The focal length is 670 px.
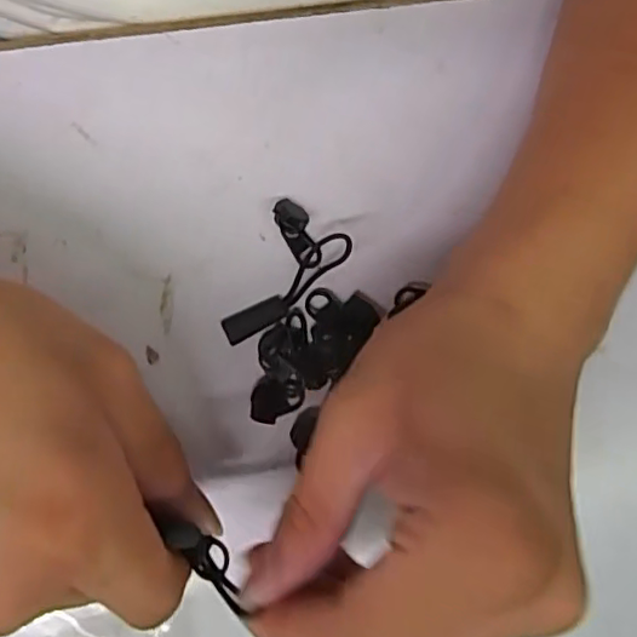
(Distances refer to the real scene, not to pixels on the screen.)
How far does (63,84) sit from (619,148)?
0.647 feet

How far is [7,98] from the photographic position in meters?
0.240

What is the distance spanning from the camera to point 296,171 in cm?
25.7

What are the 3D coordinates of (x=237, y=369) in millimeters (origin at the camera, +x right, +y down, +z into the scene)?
(-30, 17, 251)

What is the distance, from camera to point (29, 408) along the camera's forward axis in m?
0.157

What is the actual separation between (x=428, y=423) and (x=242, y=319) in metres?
0.101

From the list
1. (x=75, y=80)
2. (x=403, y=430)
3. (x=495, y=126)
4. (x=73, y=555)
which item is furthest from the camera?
(x=495, y=126)

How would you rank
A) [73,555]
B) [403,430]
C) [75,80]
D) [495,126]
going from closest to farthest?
[73,555] → [403,430] → [75,80] → [495,126]

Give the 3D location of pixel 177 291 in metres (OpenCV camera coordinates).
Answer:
(-0.053, -0.011, 0.250)

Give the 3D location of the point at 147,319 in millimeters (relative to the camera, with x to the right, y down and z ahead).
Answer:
(-64, -1, 248)

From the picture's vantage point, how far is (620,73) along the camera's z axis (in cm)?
21.9

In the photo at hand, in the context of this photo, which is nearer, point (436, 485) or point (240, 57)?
point (436, 485)

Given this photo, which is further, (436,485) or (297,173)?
(297,173)

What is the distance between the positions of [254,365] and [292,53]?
123mm

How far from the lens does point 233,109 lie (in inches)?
9.95

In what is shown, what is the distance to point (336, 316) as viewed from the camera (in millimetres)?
256

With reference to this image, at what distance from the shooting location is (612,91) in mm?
219

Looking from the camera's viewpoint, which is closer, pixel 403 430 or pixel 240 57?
pixel 403 430

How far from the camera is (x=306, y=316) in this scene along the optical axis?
0.837 feet

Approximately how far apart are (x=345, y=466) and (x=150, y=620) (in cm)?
6.2

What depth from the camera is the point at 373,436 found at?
7.19 inches

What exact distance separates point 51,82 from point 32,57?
0.013 m

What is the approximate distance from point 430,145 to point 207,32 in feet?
0.328
